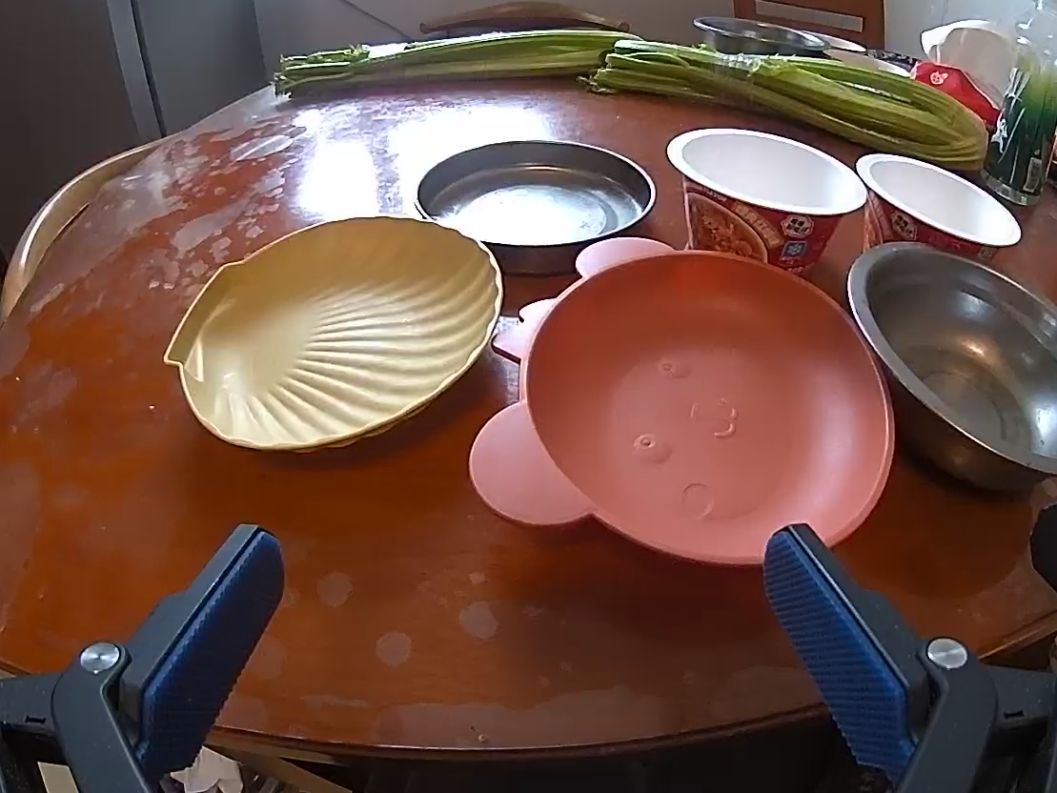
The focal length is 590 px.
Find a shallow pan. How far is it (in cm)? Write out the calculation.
Location: (536, 201)
Edge pixels: (418, 207), (652, 207)
Size in pixels = 652 - 418 = 234 px
Physical size: about 13.8 cm
Depth = focal length * physical size / size in pixels = 590 * 13.8 / 234 = 34.8 cm
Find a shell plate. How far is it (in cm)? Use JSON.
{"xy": [335, 344], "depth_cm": 24.7}
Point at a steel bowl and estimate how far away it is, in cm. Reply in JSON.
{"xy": [984, 363], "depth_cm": 22.9}
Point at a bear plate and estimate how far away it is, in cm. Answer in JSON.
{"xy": [688, 411], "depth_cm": 21.6}
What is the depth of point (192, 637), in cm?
7.1
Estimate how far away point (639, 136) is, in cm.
44.5
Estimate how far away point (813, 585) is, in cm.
8.7
